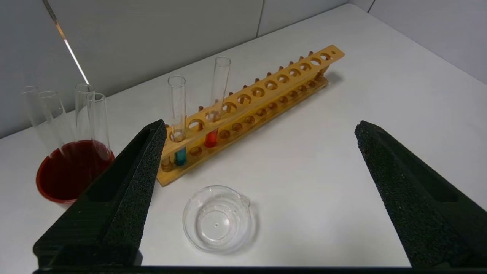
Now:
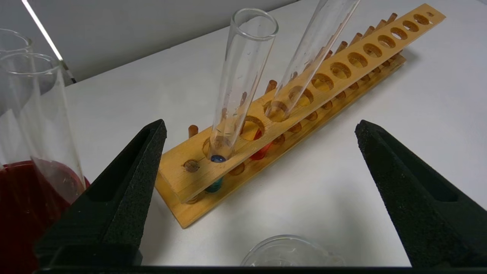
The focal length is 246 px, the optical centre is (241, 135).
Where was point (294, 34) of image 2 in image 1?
[250, 64]
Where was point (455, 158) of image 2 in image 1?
[350, 148]
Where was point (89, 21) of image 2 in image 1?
[108, 62]
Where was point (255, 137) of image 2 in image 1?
[198, 130]
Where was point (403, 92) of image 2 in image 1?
[323, 104]
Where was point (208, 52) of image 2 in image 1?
[186, 78]
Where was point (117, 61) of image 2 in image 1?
[124, 85]
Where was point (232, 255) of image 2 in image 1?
[190, 201]
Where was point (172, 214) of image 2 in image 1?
[156, 178]
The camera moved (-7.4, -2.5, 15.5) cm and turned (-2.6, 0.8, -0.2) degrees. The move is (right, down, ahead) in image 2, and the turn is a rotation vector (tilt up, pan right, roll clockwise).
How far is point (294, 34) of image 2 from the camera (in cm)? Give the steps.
Match in image 1: (250, 64)
Lens distortion: small
Corrected for the turn = (250, 64) rotated by (2.6, -0.8, 0.2) degrees = (247, 52)
Parallax in x = 247 - 294 = -47 px
Pixels from centre = 247 - 241 = 6 px
Depth = (focal length × move right - pixels from centre × move ahead) / parallax = (246 × (-7.4) - 6 × 15.5) / (-47) = (-1820.4 - 93) / (-47) = -1913.4 / (-47) = 40.7 cm
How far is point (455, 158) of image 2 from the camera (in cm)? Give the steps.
Match in image 1: (350, 148)
Lens distortion: small
Corrected for the turn = (350, 148) rotated by (2.6, -0.8, 0.2) degrees = (346, 137)
Parallax in x = 346 - 455 = -109 px
Pixels from centre = 346 - 241 = 105 px
Depth = (focal length × move right - pixels from centre × move ahead) / parallax = (246 × (-7.4) - 105 × 15.5) / (-109) = (-1820.4 - 1627.5) / (-109) = -3447.9 / (-109) = 31.6 cm
